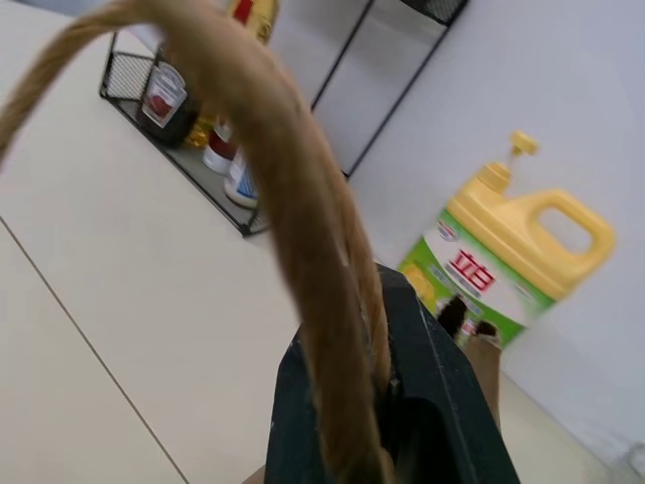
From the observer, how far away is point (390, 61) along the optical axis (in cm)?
54.8

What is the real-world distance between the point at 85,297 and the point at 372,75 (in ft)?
1.507

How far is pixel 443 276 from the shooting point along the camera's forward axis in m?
0.434

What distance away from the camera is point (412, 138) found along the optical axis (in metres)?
0.552

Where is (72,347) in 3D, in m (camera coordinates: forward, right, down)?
(0.269, -0.165, 0.072)

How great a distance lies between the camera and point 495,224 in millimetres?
395

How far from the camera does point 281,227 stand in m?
0.051

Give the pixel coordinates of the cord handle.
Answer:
(303, 231)

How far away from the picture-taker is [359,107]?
0.587 meters

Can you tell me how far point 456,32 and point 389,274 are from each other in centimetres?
51.4

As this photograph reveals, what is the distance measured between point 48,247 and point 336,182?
34.0 centimetres

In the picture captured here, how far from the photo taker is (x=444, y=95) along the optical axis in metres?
0.518

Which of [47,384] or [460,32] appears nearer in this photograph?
[47,384]

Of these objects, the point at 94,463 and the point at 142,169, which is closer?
the point at 94,463

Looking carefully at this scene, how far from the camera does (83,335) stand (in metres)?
0.280

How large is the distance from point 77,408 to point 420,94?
505 millimetres

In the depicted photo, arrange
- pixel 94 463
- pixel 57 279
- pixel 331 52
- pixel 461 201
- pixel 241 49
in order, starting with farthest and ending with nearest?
pixel 331 52, pixel 461 201, pixel 57 279, pixel 94 463, pixel 241 49

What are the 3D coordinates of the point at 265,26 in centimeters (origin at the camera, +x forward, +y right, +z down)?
(51.4, -6.6, -27.6)
